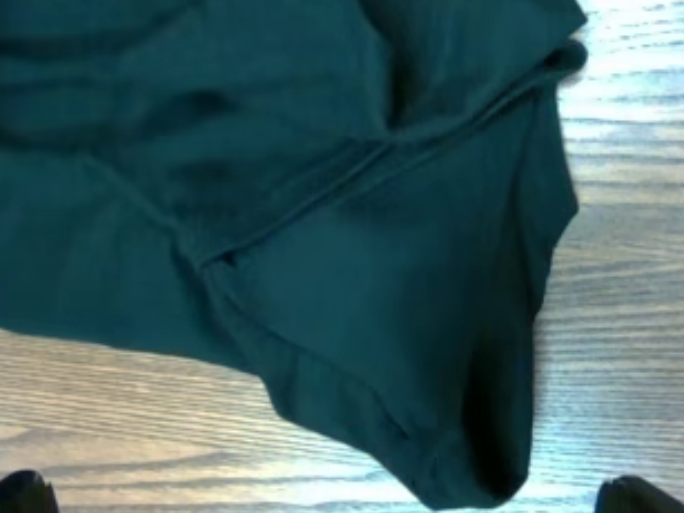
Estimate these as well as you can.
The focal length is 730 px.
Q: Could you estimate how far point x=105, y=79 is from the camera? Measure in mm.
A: 297 mm
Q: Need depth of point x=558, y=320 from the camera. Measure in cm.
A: 27.4 cm
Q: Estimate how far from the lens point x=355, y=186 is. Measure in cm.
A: 25.9 cm
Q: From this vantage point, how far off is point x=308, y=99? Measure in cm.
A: 26.0 cm
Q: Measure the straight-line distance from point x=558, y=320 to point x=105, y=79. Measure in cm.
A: 20.5 cm
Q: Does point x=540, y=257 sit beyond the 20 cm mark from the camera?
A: yep
